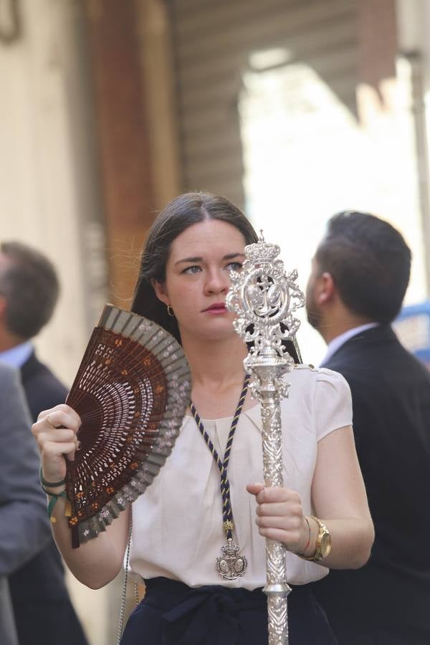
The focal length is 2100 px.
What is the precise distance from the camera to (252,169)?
17047 mm

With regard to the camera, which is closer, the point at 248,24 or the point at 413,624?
the point at 413,624

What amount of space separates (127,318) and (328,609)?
1.53 m

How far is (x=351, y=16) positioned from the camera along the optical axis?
15914mm

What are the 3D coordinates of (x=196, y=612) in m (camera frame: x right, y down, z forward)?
(-0.04, 0.67, 4.87)

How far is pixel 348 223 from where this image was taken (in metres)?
7.11

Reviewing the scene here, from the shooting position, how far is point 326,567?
4.93m

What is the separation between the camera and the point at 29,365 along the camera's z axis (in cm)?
853

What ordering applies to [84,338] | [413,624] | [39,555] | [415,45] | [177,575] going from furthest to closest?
[84,338], [415,45], [39,555], [413,624], [177,575]

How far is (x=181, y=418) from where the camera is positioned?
4.78m

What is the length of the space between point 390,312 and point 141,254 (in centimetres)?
152

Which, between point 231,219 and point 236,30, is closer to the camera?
point 231,219

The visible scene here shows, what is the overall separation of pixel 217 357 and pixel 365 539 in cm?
77

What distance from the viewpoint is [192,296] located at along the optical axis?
512 centimetres

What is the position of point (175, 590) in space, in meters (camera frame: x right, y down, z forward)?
(-0.09, 0.64, 4.99)

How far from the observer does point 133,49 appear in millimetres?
17422

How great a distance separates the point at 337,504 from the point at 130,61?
1282cm

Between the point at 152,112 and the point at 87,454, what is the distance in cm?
1290

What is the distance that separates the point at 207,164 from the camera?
17.6m

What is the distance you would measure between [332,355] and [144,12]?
10895mm

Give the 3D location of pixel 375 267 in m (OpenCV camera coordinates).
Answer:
(0.53, -0.18, 6.95)

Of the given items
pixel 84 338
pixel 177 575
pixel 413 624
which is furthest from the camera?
pixel 84 338

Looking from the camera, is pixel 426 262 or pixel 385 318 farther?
pixel 426 262
